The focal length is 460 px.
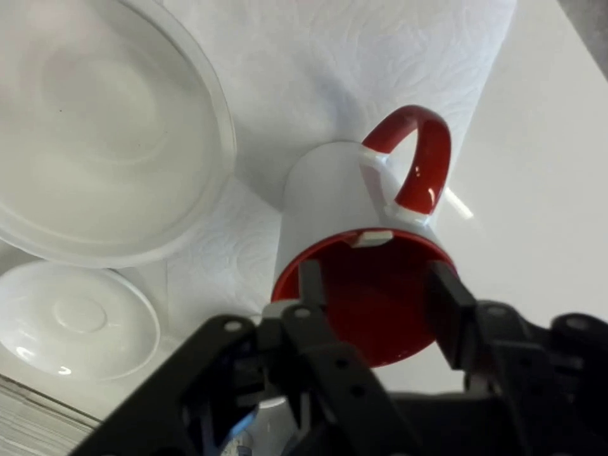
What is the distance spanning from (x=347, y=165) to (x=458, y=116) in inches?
3.08

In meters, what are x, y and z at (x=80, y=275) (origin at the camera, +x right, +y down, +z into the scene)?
(-0.155, 0.033, 0.316)

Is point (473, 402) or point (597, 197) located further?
point (597, 197)

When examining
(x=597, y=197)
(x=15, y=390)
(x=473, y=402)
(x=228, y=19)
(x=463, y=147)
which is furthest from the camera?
(x=15, y=390)

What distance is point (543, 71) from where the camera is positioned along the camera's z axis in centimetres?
26.7

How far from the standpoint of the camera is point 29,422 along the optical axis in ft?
1.255

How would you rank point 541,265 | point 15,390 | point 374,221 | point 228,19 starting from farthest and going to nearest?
point 15,390, point 541,265, point 228,19, point 374,221

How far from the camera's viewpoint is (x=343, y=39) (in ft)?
0.818

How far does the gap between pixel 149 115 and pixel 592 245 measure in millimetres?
315

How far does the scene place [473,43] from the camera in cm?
25.5

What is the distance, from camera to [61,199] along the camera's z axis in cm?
26.9

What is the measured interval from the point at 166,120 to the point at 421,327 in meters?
0.183

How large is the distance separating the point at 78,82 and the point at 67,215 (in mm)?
75

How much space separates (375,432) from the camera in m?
0.075

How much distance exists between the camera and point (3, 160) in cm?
25.0

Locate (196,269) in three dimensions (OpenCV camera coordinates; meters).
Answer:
(-0.078, 0.030, 0.334)

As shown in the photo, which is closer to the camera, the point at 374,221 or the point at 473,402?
the point at 473,402

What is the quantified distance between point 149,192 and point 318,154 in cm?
10.5

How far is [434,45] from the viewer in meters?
0.254

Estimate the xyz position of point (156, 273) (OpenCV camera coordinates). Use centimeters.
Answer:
(-10.7, 3.3, 33.4)

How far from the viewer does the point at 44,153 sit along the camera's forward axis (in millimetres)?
269

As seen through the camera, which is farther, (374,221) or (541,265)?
(541,265)

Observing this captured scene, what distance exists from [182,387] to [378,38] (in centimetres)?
21.5
